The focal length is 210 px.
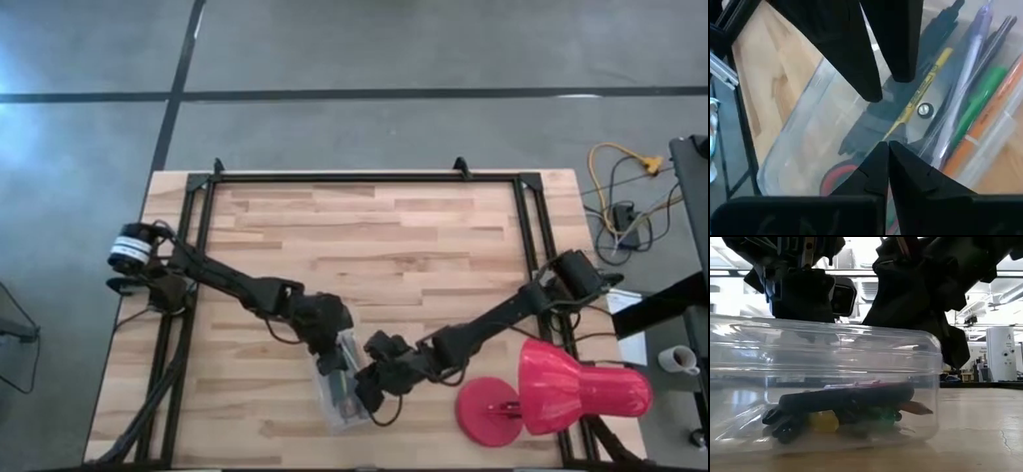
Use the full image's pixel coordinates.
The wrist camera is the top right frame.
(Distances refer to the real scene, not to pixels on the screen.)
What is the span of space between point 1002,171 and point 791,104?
7.54 inches

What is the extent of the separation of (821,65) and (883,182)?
16.5 cm

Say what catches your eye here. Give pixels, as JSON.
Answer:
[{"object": "orange pencil", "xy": [1017, 62]}]

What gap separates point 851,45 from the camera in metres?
0.087

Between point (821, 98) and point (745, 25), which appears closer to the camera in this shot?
point (821, 98)

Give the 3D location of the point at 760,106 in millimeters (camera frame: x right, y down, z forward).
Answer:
(-124, -13, 251)

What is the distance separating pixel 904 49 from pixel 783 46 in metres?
0.189

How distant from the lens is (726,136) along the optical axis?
0.929 ft

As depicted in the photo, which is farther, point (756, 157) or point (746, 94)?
point (746, 94)

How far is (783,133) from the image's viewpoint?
218 millimetres

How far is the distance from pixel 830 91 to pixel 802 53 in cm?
6.2

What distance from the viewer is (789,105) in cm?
22.1

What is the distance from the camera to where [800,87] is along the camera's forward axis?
21.7 cm

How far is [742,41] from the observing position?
1.018 feet

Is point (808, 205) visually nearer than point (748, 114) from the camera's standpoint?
Yes

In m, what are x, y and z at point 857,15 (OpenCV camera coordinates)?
(-0.004, -0.040, 0.082)

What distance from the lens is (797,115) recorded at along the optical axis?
213 mm

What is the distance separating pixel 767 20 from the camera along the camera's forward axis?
0.282 metres
